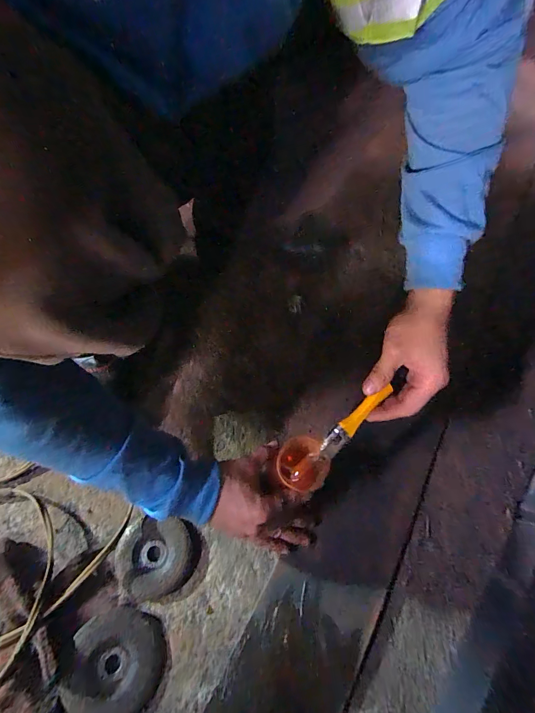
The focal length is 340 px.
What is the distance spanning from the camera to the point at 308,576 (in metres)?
0.395

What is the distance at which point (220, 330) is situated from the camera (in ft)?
1.707

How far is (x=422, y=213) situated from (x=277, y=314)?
0.873 ft

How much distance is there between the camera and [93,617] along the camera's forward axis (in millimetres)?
365

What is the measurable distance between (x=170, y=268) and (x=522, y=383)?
55.4cm

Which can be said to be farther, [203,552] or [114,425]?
[203,552]

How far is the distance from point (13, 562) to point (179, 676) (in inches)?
8.63

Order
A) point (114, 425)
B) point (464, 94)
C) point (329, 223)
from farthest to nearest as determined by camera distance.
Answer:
1. point (329, 223)
2. point (114, 425)
3. point (464, 94)

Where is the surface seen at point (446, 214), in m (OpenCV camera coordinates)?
(0.164, -0.130, 0.314)

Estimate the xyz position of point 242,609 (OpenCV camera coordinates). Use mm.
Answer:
(-29, 284, 385)

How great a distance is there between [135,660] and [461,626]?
359mm

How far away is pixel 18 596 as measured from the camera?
361mm

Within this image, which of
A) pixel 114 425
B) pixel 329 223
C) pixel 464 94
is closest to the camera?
pixel 464 94

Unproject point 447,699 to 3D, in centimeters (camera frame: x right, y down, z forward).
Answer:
(18.8, 35.8, 35.8)

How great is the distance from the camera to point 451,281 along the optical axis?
32.0 centimetres

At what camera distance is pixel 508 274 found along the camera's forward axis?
61.0 centimetres

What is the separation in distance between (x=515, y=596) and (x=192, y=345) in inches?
19.77

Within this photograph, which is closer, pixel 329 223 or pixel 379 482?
pixel 379 482

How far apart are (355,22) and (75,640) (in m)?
0.606

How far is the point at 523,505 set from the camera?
433mm

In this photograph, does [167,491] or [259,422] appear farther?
[259,422]

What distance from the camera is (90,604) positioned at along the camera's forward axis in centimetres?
37.0

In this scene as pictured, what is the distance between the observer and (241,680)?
1.173ft
